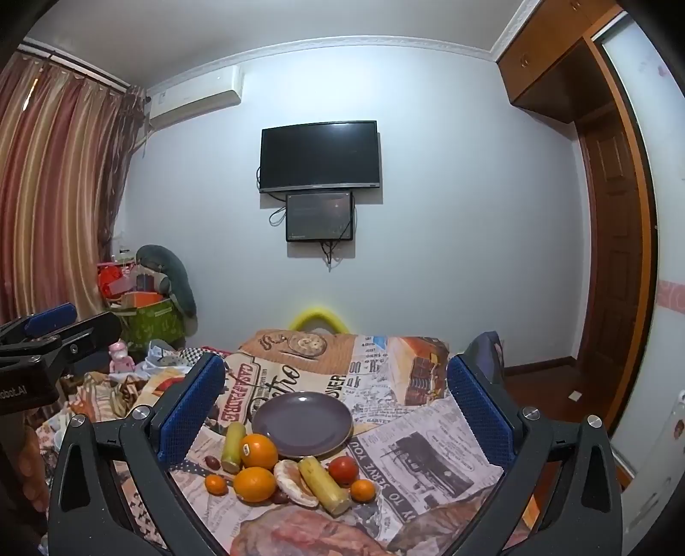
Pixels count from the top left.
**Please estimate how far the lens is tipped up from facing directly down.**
80°

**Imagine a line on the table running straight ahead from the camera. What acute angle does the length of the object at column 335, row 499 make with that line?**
39°

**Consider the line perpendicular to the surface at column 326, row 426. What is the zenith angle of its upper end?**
10°

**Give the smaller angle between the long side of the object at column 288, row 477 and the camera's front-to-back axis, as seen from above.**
29°

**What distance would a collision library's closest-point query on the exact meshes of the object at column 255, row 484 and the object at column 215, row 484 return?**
16 mm

